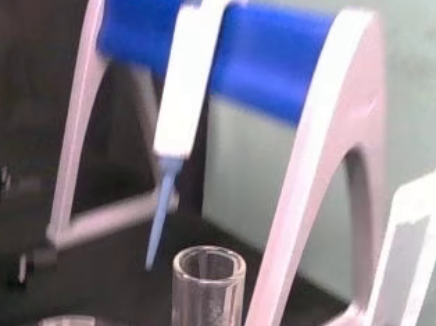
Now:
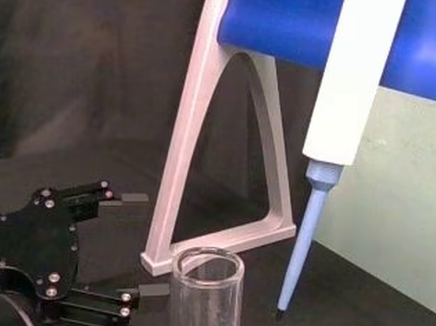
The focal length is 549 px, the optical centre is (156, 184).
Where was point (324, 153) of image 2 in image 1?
[168, 148]
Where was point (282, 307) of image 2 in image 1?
[148, 268]
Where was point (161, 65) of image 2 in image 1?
[63, 57]
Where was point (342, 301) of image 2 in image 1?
hidden
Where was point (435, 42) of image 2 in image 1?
[239, 64]
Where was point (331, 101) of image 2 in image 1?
[169, 108]
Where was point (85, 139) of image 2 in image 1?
out of view
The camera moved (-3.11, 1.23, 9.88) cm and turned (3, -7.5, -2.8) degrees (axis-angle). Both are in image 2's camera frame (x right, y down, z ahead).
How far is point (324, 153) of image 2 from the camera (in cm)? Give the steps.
Same point in image 1: (168, 148)
Lens distortion: small
Without the rotation = (168, 148) rotated by (-3, 7.5, 2.8) degrees = (241, 179)
Shift in x = 241 − 324 = -83 px
Pixels from centre = 241 − 156 = 85 px
Depth = (focal length × move right − pixels from centre × move ahead) / shift = (549 × (-3.11) − 85 × 9.88) / (-83) = (-1707.39 − 839.8) / (-83) = -2547.19 / (-83) = 30.7 cm
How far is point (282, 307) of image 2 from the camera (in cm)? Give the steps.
Same point in image 1: (148, 268)
Lens distortion: small
Without the rotation = (148, 268) rotated by (-3, 7.5, 2.8) degrees = (216, 300)
Shift in x = 216 − 282 = -66 px
Pixels from centre = 216 − 156 = 60 px
Depth = (focal length × move right − pixels from centre × move ahead) / shift = (549 × (-3.11) − 60 × 9.88) / (-66) = (-1707.39 − 592.8) / (-66) = -2300.19 / (-66) = 34.9 cm
